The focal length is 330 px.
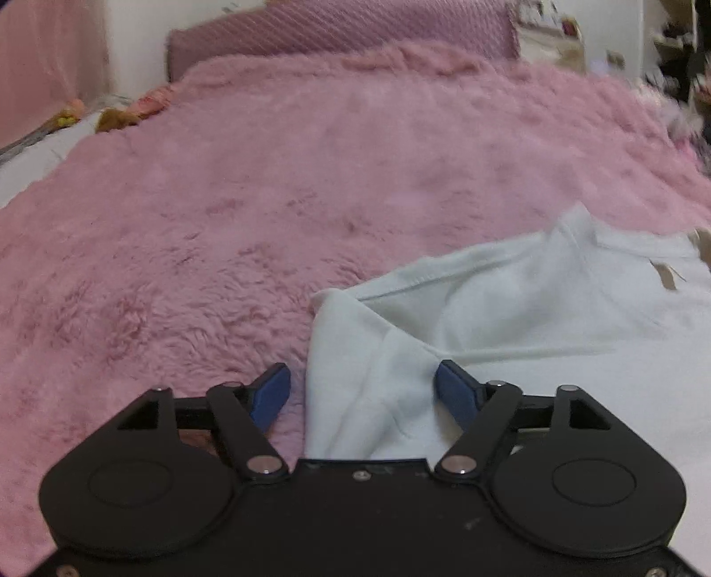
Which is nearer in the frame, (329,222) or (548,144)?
(329,222)

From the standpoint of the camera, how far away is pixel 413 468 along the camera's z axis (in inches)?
2.37

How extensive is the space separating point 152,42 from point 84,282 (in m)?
2.039

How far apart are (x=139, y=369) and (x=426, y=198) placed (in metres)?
0.201

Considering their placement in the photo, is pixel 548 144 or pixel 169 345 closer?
pixel 169 345

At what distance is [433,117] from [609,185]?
0.908 ft

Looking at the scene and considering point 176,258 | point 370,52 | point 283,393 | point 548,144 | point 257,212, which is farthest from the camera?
point 370,52

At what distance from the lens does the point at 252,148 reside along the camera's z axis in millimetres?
350

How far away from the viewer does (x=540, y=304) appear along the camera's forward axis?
0.452ft

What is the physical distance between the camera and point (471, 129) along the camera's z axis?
0.376 meters

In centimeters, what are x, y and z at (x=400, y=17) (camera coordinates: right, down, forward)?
(18.9, -140.6, 128.7)

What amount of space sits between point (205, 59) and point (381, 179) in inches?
74.21

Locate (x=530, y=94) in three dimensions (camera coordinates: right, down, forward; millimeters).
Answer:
(473, -551, 740)

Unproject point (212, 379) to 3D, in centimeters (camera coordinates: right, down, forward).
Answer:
(-5.8, 3.5, 11.5)

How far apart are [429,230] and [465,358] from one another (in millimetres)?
85

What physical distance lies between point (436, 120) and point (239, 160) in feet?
0.890

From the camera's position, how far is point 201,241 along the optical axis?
0.191 m

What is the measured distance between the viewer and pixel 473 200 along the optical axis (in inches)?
8.56

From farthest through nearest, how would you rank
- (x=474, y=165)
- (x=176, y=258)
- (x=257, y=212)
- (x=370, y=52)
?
(x=370, y=52) > (x=474, y=165) > (x=257, y=212) > (x=176, y=258)

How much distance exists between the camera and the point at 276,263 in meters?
0.169

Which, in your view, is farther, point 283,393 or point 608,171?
point 608,171

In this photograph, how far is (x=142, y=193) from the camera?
0.276 metres

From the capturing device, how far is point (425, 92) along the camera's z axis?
66.6cm
